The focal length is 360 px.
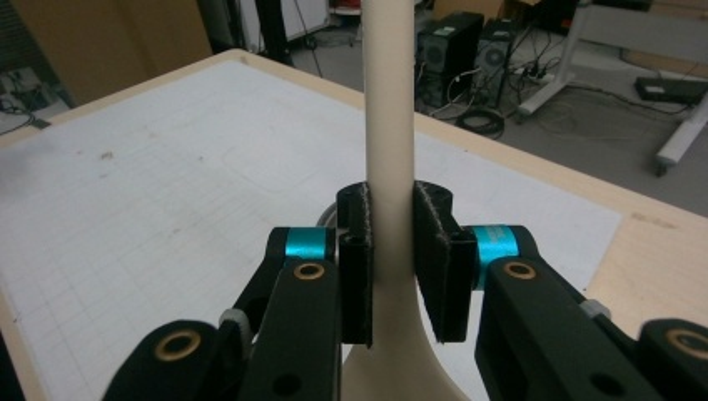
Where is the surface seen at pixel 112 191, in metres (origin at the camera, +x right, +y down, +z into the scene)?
(-0.326, -0.012, 0.488)

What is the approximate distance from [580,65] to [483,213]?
2.203 metres

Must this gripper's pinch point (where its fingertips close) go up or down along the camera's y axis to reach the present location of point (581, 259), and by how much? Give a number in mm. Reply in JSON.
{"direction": "down", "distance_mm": 53}

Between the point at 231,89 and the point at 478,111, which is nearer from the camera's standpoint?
the point at 231,89

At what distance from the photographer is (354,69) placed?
2.298m

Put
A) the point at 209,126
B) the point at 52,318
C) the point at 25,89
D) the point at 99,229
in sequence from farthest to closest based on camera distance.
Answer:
1. the point at 25,89
2. the point at 209,126
3. the point at 99,229
4. the point at 52,318

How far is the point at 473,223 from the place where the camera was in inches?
15.90

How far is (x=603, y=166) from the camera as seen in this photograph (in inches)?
56.51

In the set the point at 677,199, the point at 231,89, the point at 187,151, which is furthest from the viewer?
the point at 677,199

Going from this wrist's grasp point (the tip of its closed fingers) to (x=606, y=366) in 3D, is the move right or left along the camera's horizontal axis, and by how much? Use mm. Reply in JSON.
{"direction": "right", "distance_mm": 24}

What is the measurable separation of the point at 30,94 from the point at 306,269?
270.9 cm

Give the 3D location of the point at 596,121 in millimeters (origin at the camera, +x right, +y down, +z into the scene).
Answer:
(1128, -365, 1671)

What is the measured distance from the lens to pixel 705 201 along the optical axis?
1.261 metres

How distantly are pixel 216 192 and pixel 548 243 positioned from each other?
396 mm

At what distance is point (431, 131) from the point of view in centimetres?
56.7

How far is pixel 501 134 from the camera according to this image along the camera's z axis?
64.63 inches

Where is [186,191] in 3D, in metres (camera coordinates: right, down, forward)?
(-0.221, -0.011, 0.477)

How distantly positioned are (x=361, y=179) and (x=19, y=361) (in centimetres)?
38.0

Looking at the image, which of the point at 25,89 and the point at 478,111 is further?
the point at 25,89

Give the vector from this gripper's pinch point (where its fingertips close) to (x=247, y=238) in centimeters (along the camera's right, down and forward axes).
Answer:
(-12.7, 3.6, 29.5)

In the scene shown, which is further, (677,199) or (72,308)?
(677,199)

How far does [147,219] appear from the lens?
44.2cm

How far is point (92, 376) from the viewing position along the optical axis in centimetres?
30.4

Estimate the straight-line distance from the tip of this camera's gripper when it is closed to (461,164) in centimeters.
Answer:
39.3

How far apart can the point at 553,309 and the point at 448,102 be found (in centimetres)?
189.3

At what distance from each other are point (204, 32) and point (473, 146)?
1994mm

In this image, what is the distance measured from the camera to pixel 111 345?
32.4 cm
